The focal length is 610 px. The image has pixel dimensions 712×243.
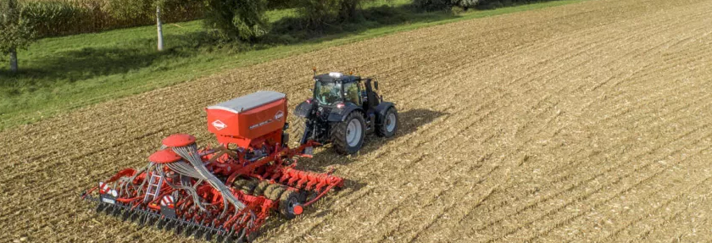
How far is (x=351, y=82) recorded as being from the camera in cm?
1343

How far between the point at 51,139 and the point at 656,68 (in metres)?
19.2

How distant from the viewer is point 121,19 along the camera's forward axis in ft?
88.7

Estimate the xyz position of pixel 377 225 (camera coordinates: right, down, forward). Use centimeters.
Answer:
(37, 176, 1033)

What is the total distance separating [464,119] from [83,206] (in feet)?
30.8

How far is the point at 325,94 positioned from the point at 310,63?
34.4 feet

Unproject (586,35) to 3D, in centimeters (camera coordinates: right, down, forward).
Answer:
(1057, -392, 2788)

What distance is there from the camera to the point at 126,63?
23.9 m

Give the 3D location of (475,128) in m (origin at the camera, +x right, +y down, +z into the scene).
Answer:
(3.00, 0.17, 15.40)

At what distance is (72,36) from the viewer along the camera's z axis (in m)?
27.4

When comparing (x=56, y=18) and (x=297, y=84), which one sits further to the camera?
(x=56, y=18)

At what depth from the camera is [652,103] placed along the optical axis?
56.2 ft

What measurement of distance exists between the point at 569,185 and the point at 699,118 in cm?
636

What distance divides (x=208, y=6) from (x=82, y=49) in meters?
5.28

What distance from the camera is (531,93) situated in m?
18.5

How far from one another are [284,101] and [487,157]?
465cm

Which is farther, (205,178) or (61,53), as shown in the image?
(61,53)

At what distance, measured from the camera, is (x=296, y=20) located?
31.9m

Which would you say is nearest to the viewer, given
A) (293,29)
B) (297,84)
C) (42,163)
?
(42,163)

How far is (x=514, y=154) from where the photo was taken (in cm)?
1356

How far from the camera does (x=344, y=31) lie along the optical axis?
31827mm

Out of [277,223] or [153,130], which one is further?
[153,130]

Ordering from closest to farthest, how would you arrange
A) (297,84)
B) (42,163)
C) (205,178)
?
(205,178)
(42,163)
(297,84)
